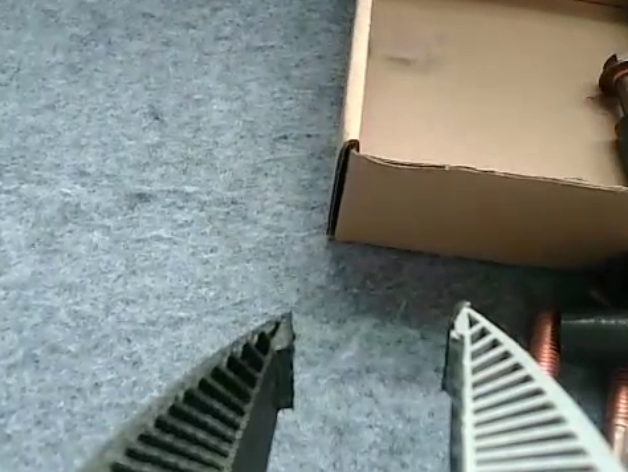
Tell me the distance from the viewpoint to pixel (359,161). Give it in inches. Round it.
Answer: 6 in
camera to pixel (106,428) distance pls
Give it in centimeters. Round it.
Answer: 17 cm
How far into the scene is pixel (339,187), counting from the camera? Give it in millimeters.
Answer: 180 mm
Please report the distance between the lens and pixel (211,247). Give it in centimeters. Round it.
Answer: 20 cm
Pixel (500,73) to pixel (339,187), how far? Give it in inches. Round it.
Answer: 4 in
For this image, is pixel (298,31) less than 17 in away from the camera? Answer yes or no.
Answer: yes
